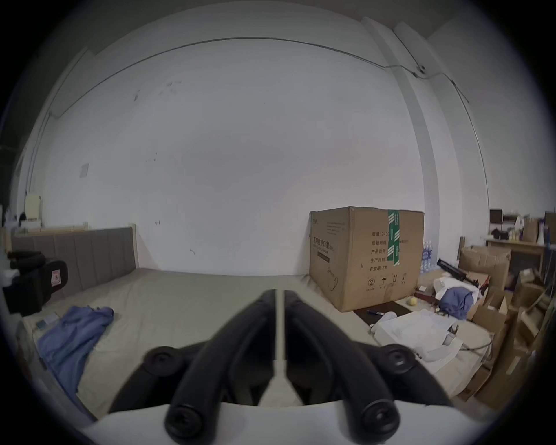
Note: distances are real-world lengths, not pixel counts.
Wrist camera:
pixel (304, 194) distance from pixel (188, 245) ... 101 centimeters
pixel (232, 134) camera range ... 121 centimeters
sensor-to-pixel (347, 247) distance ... 68 centimeters
